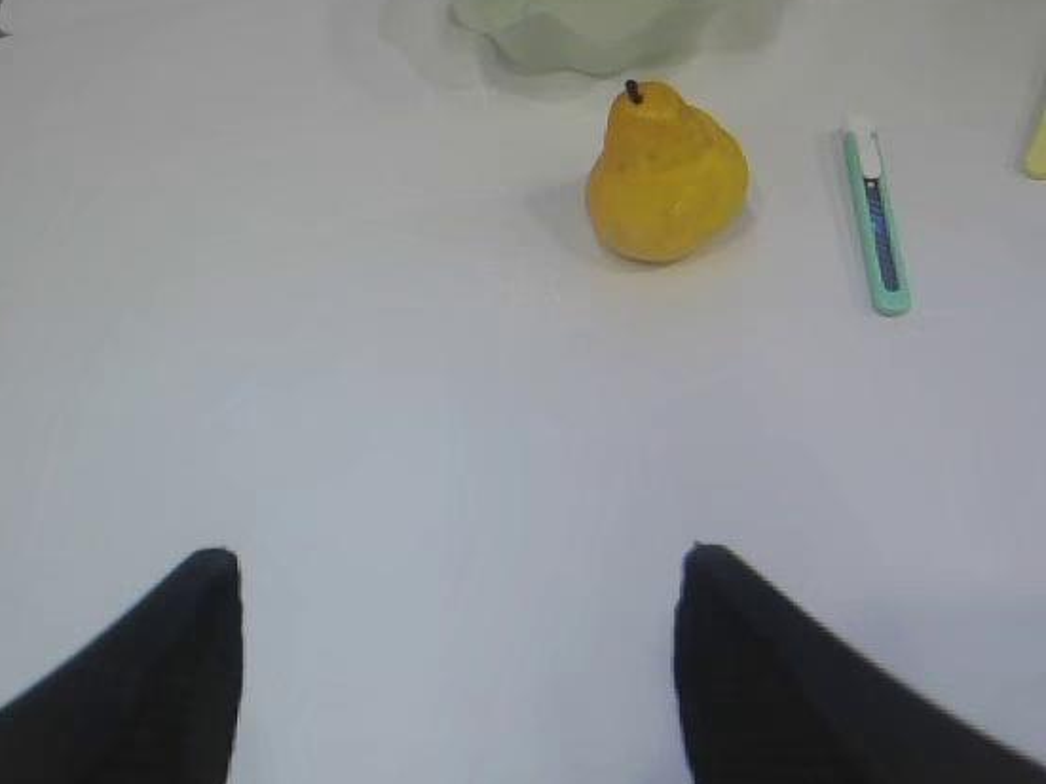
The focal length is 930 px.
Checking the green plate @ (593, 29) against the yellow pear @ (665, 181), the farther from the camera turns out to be the green plate.
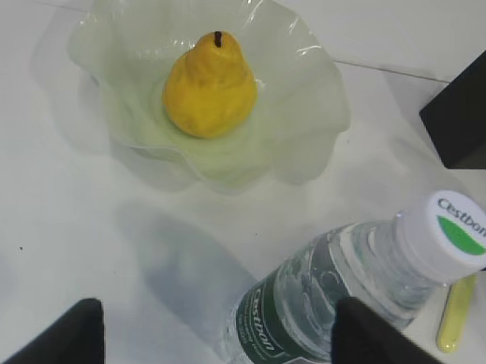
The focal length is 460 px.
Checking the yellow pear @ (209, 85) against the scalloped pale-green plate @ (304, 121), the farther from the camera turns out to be the scalloped pale-green plate.
